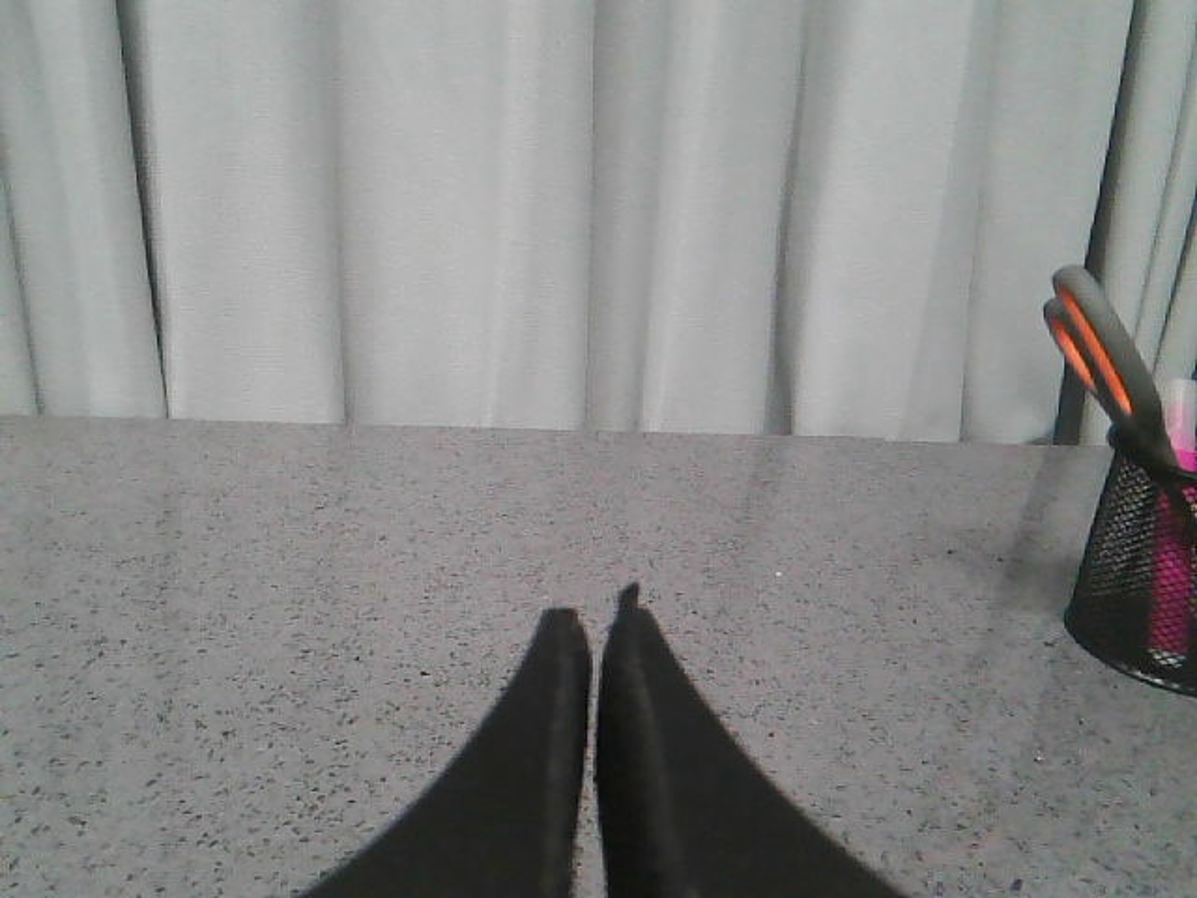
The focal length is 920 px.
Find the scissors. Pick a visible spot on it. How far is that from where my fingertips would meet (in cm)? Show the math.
Where the fingertips would meet: at (596, 673), depth: about 11.6 cm
Scissors: at (1098, 350), depth: about 38.0 cm
Ahead = object depth - fingertip depth = 38.0 - 11.6 = 26.4 cm
Right of the fingertips: about 20.4 cm
Down from the fingertips: about -5.8 cm
Straight-line distance = sqrt(ahead^2 + right^2 + down^2) = sqrt(26.4^2 + 20.4^2 + (-5.8)^2) = 33.9 cm
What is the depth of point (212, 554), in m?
0.422
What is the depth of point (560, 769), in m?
0.077
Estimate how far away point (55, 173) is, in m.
0.521
